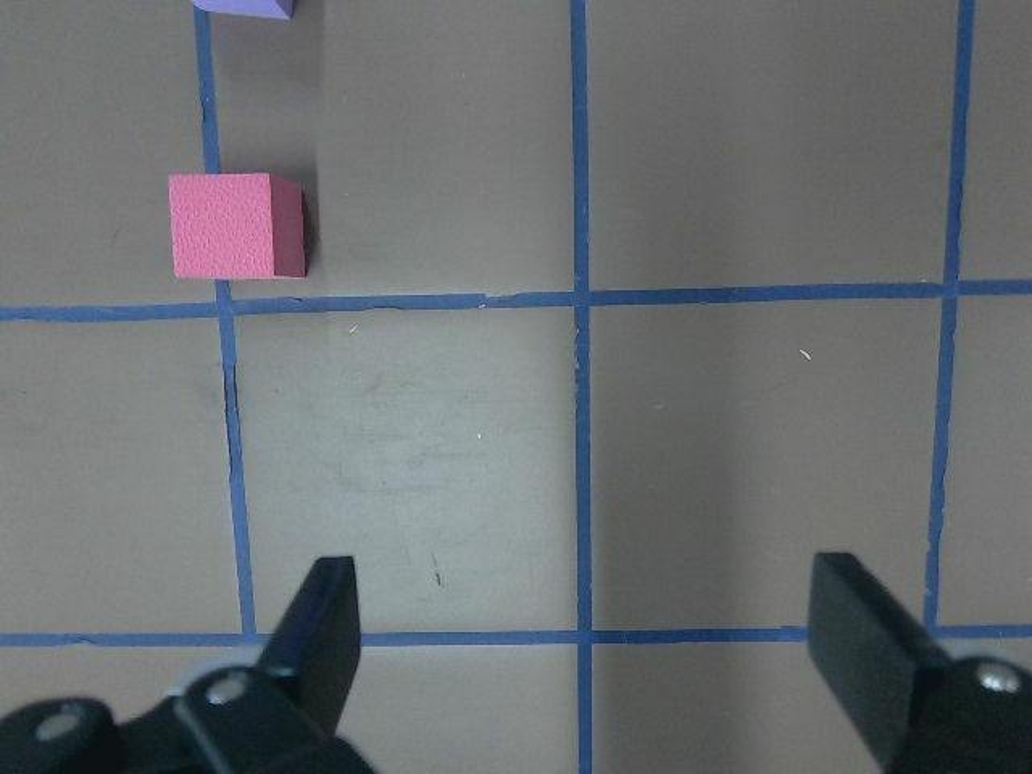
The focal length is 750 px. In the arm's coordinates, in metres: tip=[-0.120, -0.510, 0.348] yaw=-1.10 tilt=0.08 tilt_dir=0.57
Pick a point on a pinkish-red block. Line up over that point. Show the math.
Pinkish-red block: at (236, 226)
Going straight down, the gripper lands at: (563, 378)
Offset right in the picture ~ -0.192 m
Offset up in the picture ~ 0.100 m
Picture right, in the arm's axes = (cos(yaw), sin(yaw)) = (cos(-1.10), sin(-1.10)) = (0.454, -0.891)
Picture up, in the arm's axes = (-sin(yaw), cos(yaw)) = (0.891, 0.454)
Move = offset right * picture right + offset up * picture up = -0.192 * (0.454, -0.891) + 0.100 * (0.891, 0.454) = (0.002, 0.216) m
Target = tip + move = (-0.120, -0.510) + (0.002, 0.216) = (-0.118, -0.294) m
Distance to move = sqrt(0.002**2 + 0.216**2) = 0.216 m
Lined up to begin with (within 0.02 m)? 0.216 >= 0.02, so no
